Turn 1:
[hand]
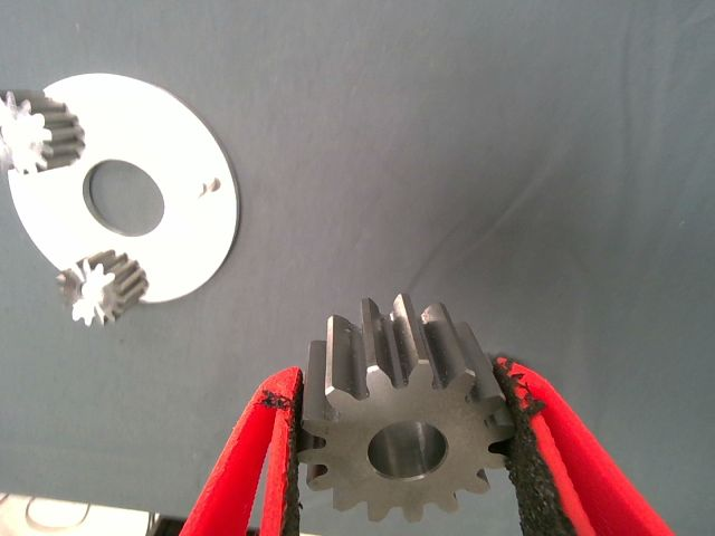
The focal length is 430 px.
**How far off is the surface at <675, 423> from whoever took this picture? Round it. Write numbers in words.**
thirty-two centimetres

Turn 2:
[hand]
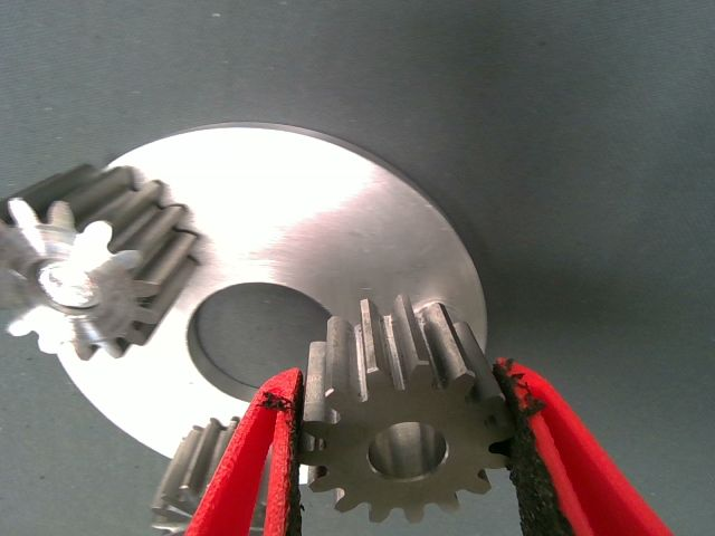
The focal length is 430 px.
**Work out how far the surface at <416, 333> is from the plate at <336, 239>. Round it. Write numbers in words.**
four centimetres

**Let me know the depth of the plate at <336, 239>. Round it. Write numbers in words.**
twelve centimetres

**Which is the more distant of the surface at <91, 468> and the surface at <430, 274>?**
the surface at <91, 468>

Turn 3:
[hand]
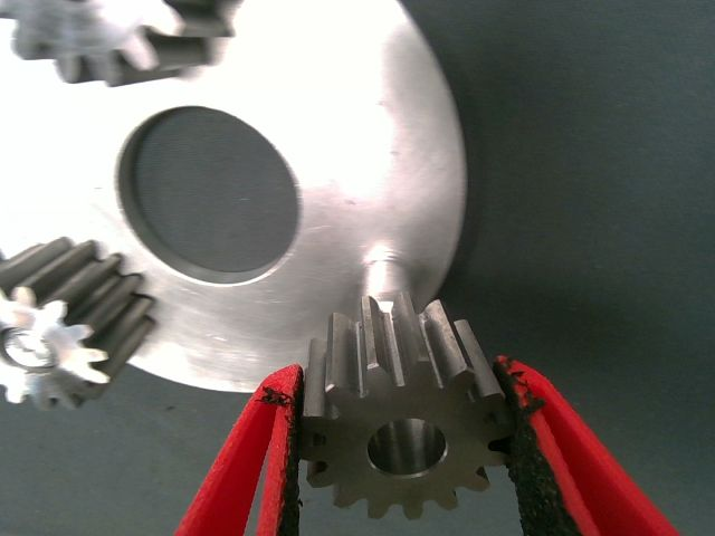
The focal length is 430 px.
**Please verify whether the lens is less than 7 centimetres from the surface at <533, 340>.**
no

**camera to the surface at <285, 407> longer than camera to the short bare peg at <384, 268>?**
no

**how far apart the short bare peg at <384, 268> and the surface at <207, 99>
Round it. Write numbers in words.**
seven centimetres

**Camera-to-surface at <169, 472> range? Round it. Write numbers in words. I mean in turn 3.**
seventeen centimetres

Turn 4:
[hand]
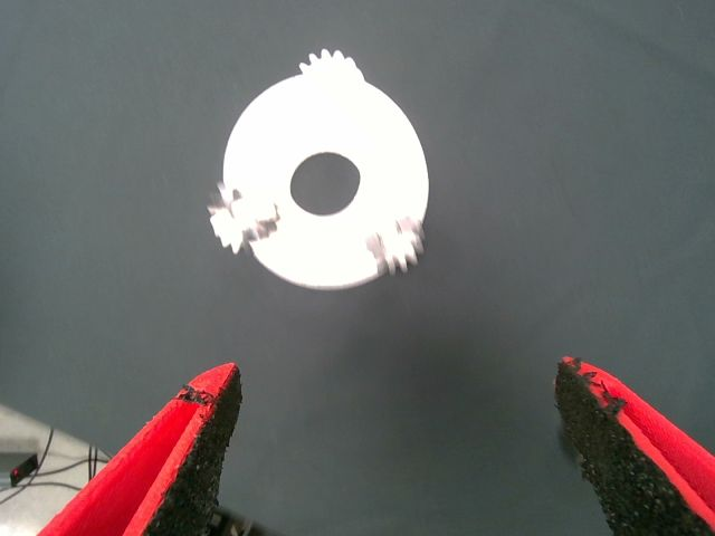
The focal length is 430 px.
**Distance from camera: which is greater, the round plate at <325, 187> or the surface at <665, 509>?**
the round plate at <325, 187>

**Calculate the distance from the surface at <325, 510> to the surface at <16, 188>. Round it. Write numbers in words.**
thirty-three centimetres

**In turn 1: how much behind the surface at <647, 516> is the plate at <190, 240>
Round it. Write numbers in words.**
twenty-one centimetres

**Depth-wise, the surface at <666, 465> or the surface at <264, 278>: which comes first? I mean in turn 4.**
the surface at <666, 465>

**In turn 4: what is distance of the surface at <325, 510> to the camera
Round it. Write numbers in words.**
thirty-two centimetres

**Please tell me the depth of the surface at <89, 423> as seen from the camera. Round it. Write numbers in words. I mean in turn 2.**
sixteen centimetres

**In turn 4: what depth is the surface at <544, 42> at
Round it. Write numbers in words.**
thirty centimetres

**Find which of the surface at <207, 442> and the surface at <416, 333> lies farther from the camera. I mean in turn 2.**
the surface at <207, 442>

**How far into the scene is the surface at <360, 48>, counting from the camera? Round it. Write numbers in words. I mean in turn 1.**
twenty-three centimetres

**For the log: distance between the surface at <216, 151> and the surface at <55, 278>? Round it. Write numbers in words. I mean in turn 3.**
six centimetres

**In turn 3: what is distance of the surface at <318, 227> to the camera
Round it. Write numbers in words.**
twelve centimetres

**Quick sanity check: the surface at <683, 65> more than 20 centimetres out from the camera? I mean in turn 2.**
no

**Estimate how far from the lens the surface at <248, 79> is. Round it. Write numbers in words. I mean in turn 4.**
thirty centimetres

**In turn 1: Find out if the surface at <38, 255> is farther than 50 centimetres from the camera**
no

